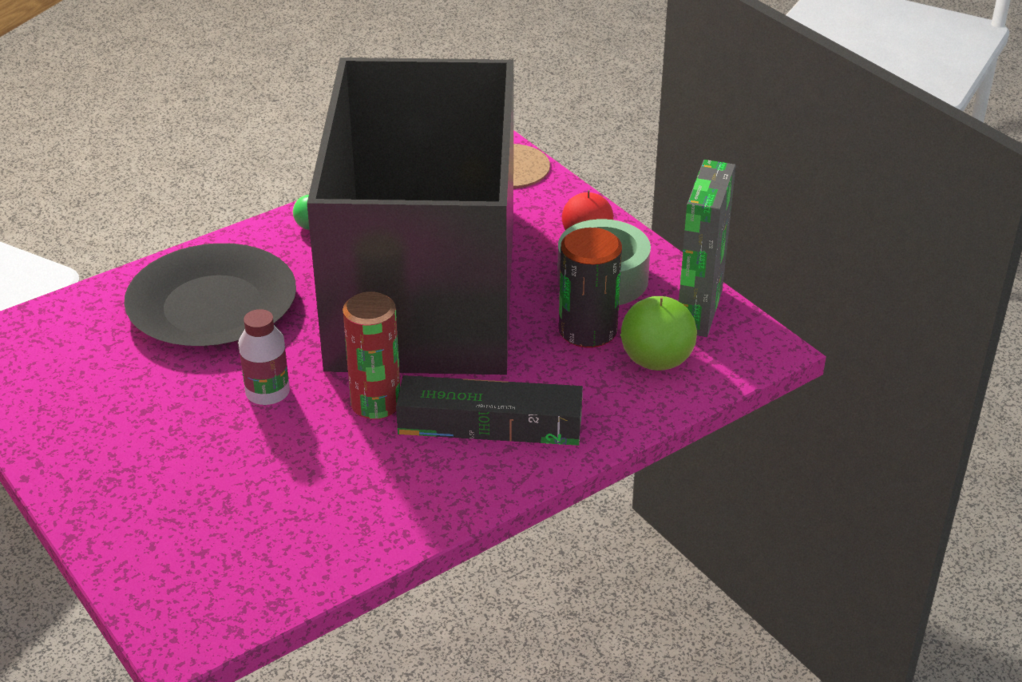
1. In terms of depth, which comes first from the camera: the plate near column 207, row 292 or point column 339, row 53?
The plate near column 207, row 292
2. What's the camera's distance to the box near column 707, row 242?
1.67 meters
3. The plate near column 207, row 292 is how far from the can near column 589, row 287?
0.45 meters
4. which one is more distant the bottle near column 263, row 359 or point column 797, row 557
Point column 797, row 557
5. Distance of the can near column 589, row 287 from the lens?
1.67 meters
